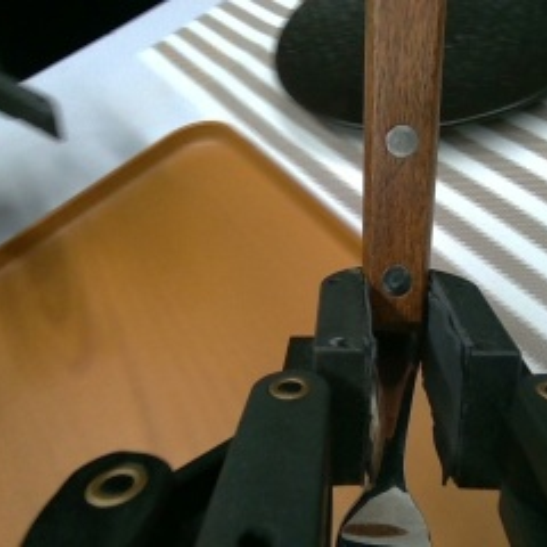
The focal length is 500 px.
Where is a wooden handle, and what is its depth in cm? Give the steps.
Position in the image: (388, 254)
Endpoints: (366, 162), (434, 166)
Size in the image = sqrt((434 - 366)**2 + (166 - 162)**2) = 68 px
Physical size ~ 1.2 cm
Depth = focal length * physical size / size in the image = 500 * 1.2 / 68 = 8.8 cm
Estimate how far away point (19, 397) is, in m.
0.24
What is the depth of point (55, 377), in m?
0.25
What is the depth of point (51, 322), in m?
0.27
